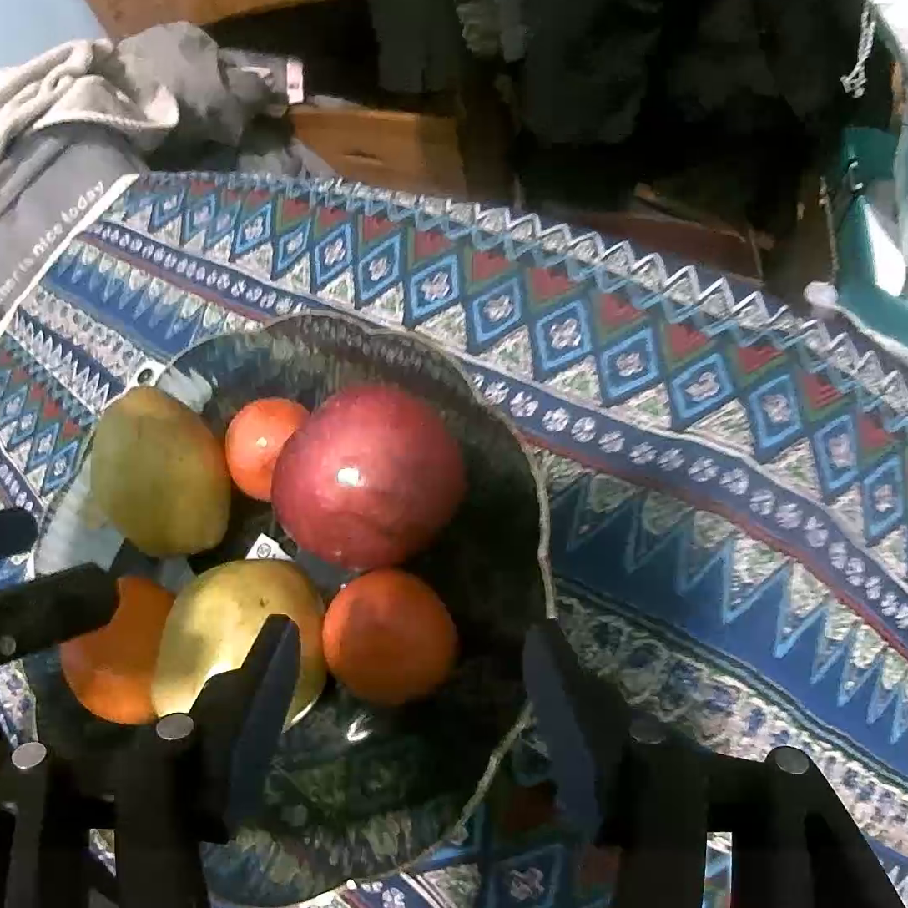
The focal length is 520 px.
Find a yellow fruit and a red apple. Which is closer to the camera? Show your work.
Yellow fruit: pixel (160, 468), depth ≈ 19.3 cm
Red apple: pixel (369, 479), depth ≈ 16.2 cm
Depths: 16.2 < 19.3
Closer: red apple
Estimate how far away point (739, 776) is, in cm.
6.4
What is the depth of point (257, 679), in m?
0.091
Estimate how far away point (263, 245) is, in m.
0.295
